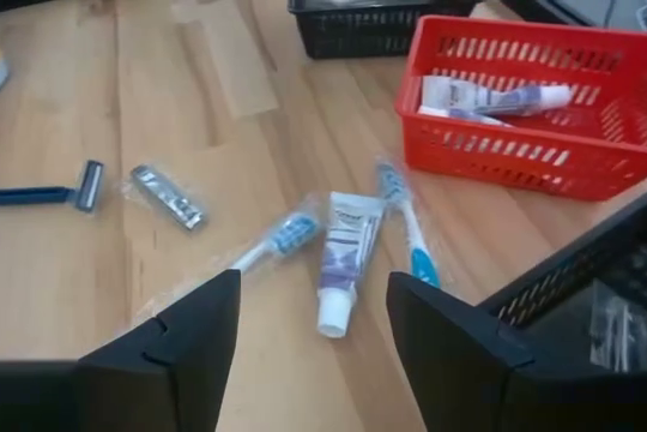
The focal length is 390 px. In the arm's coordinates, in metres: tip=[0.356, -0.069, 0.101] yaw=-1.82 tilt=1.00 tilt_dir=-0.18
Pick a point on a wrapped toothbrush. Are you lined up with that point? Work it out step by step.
Wrapped toothbrush: at (274, 241)
Going straight down, the gripper lands at: (329, 382)
Offset right in the image: about -0.028 m
Offset up in the image: about 0.077 m
Image right, in the arm's axes = (cos(yaw), sin(yaw)) = (cos(-1.82), sin(-1.82)) = (-0.247, -0.969)
Image up, in the arm's axes = (-sin(yaw), cos(yaw)) = (0.969, -0.247)
Move = offset right * image right + offset up * image up = -0.028 * (-0.247, -0.969) + 0.077 * (0.969, -0.247) = (0.082, 0.008) m
New position = tip + move = (0.356, -0.069) + (0.082, 0.008) = (0.438, -0.061) m
Distance to move = sqrt(0.082^2 + 0.008^2) = 0.082 m
Lined up (within 0.02 m)? 0.082 >= 0.02, so no
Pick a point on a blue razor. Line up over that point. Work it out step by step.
Blue razor: at (23, 193)
Going straight down, the gripper lands at: (329, 382)
Offset right in the image: about -0.220 m
Offset up in the image: about 0.135 m
Image right, in the arm's axes = (cos(yaw), sin(yaw)) = (cos(-1.82), sin(-1.82)) = (-0.247, -0.969)
Image up, in the arm's axes = (-sin(yaw), cos(yaw)) = (0.969, -0.247)
Move = offset right * image right + offset up * image up = -0.220 * (-0.247, -0.969) + 0.135 * (0.969, -0.247) = (0.185, 0.180) m
New position = tip + move = (0.356, -0.069) + (0.185, 0.180) = (0.541, 0.111) m
Distance to move = sqrt(0.185^2 + 0.180^2) = 0.258 m
Lined up before the move (within 0.02 m)? 0.258 >= 0.02, so no
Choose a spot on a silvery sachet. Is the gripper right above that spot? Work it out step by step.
Silvery sachet: at (167, 198)
Going straight down, the gripper lands at: (329, 382)
Offset right in the image: about -0.104 m
Offset up in the image: about 0.119 m
Image right, in the arm's axes = (cos(yaw), sin(yaw)) = (cos(-1.82), sin(-1.82)) = (-0.247, -0.969)
Image up, in the arm's axes = (-sin(yaw), cos(yaw)) = (0.969, -0.247)
Move = offset right * image right + offset up * image up = -0.104 * (-0.247, -0.969) + 0.119 * (0.969, -0.247) = (0.141, 0.071) m
New position = tip + move = (0.356, -0.069) + (0.141, 0.071) = (0.497, 0.002) m
Distance to move = sqrt(0.141^2 + 0.071^2) = 0.158 m
Lined up (within 0.02 m)? 0.158 >= 0.02, so no
